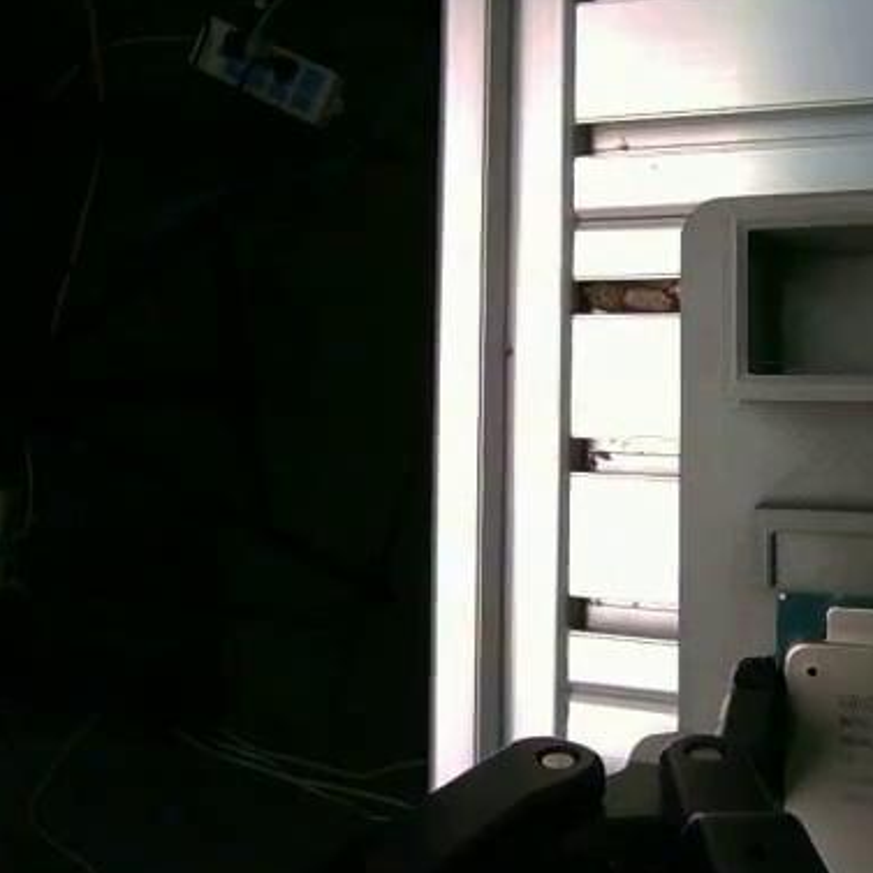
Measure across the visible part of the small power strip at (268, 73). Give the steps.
True size ≈ 8.2 cm
Opposite edges: (257, 99), (281, 46)
Size in pixels = sqrt((281 - 257)^2 + (99 - 46)^2) = 58 px
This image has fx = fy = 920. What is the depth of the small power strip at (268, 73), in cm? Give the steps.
Distance from the camera = focal length * true size / size in pixels = 920 * 8.2 / 58 = 130.1 cm
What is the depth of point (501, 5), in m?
0.237
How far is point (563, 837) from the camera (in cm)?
11.1
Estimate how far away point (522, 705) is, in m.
0.219
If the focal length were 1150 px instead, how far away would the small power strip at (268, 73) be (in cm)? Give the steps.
Distance from the camera = focal length * true size / size in pixels = 1150 * 8.2 / 58 = 162.6 cm
